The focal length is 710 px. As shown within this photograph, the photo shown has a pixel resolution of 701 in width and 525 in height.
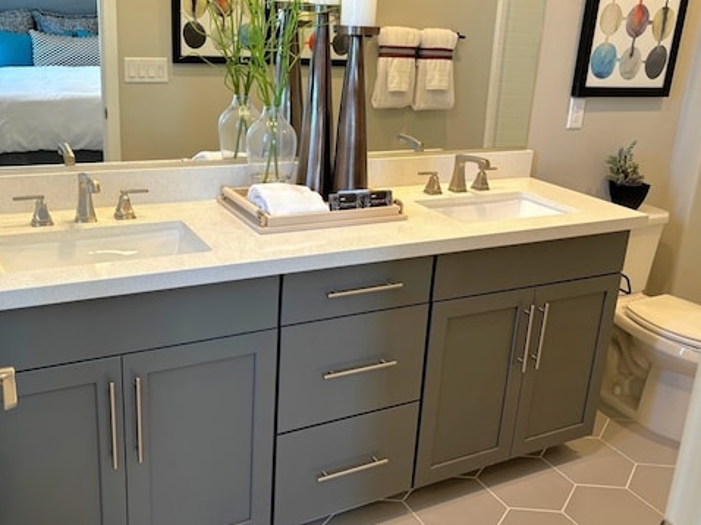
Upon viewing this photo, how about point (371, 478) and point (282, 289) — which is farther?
point (371, 478)

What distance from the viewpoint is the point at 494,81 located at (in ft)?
8.30

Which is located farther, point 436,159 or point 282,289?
point 436,159

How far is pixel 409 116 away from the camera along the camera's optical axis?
7.92ft

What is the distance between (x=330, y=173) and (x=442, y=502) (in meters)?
1.08

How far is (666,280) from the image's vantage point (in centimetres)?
315

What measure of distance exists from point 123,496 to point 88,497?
0.08 m

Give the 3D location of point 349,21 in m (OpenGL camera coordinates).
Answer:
(0.00, 0.66, -1.92)

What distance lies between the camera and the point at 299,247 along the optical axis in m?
1.72

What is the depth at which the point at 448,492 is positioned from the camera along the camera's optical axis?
2.31 meters

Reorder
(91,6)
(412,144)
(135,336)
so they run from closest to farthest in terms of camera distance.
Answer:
(135,336), (91,6), (412,144)

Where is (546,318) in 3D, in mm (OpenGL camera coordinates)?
(597, -171, -2188)

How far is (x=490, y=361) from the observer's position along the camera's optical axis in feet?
7.01

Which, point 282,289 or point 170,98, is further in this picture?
point 170,98

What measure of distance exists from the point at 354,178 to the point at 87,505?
108cm

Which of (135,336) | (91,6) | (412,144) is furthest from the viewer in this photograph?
(412,144)

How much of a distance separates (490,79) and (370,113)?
0.50 metres

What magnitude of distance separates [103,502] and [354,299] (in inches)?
29.6

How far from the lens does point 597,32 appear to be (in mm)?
2616

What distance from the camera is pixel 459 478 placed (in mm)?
2373

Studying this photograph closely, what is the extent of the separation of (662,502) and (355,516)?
988 mm

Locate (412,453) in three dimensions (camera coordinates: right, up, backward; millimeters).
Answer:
(181, -554, -2096)

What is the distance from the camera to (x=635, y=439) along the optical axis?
267cm
